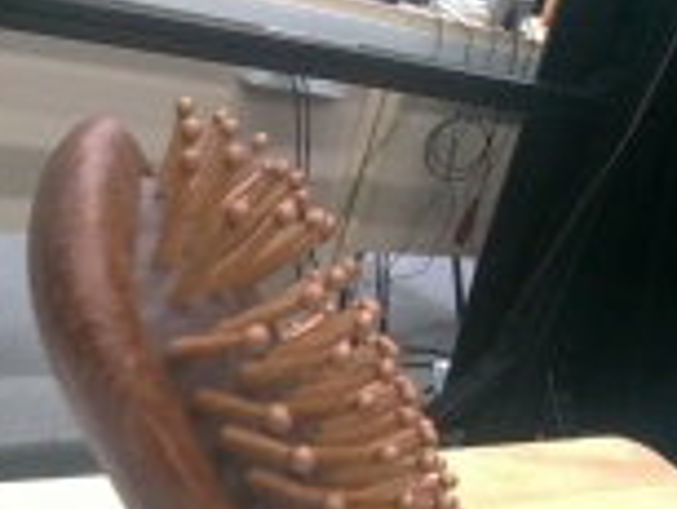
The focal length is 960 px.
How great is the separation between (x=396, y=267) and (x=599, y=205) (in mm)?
625

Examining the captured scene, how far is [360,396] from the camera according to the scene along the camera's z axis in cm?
12.2

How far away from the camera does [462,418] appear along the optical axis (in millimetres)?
1485

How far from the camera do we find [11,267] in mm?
1989

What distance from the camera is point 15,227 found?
1386 millimetres

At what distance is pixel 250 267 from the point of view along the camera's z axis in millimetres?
119

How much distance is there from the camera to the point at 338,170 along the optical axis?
5.217 feet

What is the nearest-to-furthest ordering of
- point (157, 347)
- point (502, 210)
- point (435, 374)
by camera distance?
point (157, 347)
point (502, 210)
point (435, 374)

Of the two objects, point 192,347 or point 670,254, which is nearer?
point 192,347

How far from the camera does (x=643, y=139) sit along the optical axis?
1358mm

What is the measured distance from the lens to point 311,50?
1130 mm

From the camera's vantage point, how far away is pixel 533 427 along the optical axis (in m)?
1.508

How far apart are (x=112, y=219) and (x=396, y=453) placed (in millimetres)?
48

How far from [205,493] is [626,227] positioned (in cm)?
136.2

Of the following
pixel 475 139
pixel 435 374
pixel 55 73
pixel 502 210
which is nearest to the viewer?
pixel 55 73

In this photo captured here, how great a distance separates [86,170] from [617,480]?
0.503 metres

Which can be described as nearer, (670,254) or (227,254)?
(227,254)

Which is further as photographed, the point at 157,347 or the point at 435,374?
the point at 435,374

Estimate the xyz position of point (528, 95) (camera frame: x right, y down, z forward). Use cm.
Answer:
(24.6, -20.5, 130.1)

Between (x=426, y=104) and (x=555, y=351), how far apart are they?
1.515 ft

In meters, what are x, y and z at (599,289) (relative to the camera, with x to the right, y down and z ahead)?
(0.378, 0.054, 1.432)

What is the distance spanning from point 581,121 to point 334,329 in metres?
1.312

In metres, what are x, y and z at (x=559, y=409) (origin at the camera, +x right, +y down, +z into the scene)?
(0.341, 0.242, 1.502)
